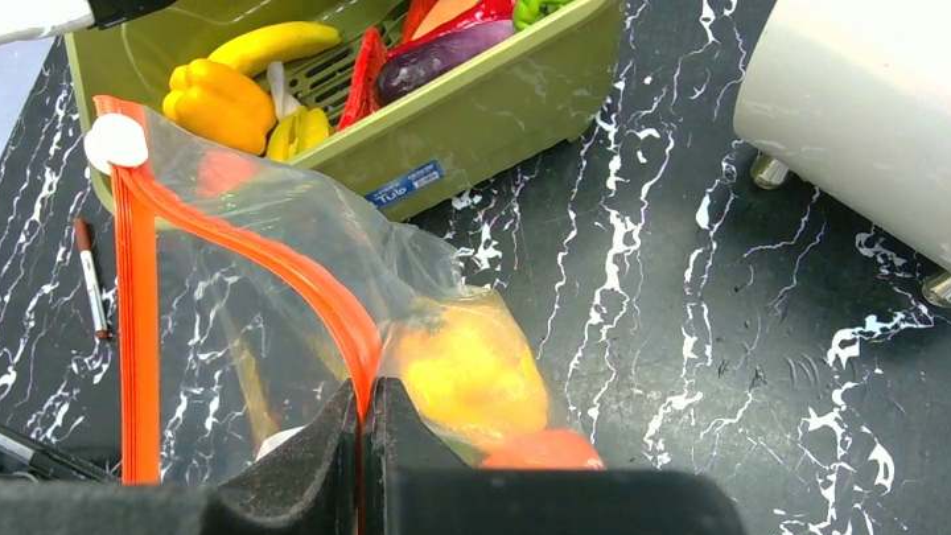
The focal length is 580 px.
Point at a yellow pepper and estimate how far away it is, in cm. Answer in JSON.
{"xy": [221, 106], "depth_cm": 46.3}
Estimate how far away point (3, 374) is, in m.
0.590
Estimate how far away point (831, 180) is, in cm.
31.1
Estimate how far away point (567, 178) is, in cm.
45.3
